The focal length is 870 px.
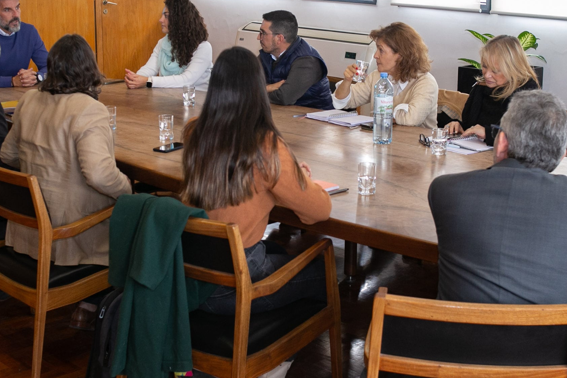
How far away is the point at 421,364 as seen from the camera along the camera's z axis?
2099mm

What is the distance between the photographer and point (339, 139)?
4124 millimetres

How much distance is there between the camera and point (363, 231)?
287 cm

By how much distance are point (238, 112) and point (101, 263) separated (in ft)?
3.53

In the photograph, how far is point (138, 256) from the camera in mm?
2711

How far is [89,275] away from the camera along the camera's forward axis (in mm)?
3479

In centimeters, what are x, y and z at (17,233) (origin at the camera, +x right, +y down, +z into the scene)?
(-108, 18, 352)

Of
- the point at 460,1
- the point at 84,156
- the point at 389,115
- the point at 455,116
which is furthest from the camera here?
the point at 460,1

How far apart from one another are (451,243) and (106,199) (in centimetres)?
170

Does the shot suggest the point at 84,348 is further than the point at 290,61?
No

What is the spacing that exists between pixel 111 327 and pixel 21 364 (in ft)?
2.64

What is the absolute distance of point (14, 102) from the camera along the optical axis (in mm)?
4839

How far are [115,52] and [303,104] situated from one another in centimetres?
411

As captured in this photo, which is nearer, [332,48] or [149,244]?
[149,244]

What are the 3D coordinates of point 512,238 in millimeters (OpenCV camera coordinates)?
(572, 123, 2178)

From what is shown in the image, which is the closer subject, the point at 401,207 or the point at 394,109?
the point at 401,207

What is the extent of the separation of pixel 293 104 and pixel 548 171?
2.86m

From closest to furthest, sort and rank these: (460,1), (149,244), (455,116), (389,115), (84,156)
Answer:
(149,244) < (84,156) < (389,115) < (455,116) < (460,1)

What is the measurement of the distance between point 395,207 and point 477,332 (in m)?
1.01

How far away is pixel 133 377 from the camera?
2913mm

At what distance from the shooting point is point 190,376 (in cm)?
308

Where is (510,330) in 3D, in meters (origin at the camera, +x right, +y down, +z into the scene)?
(0.54, 0.33, 2.08)

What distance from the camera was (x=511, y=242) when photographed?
2.18m
